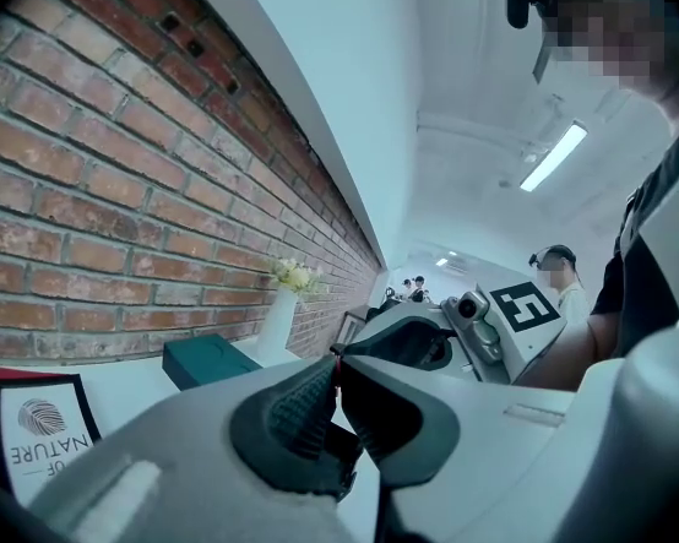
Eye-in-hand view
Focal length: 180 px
<question>How far away from the viewer does the surface at column 470, row 193 sit?
A: 279.9 cm
B: 567.6 cm</question>
<answer>A</answer>
<question>which is deeper the surface at column 353, row 189 or the surface at column 465, row 358
A: the surface at column 465, row 358
B: the surface at column 353, row 189</question>
<answer>B</answer>
<question>For this image, determine the depth of the surface at column 398, row 146.
A: 114.3 cm
B: 424.8 cm
C: 59.3 cm
D: 220.4 cm</question>
<answer>A</answer>
<question>For this photo, is the surface at column 421, row 334 or the surface at column 242, row 153 closer to the camera?
A: the surface at column 242, row 153
B: the surface at column 421, row 334</question>
<answer>B</answer>
<question>Find the distance between the surface at column 179, row 302 and the camera.
A: 17.4 cm
B: 48.1 cm
C: 34.2 cm
D: 24.4 cm</question>
<answer>C</answer>
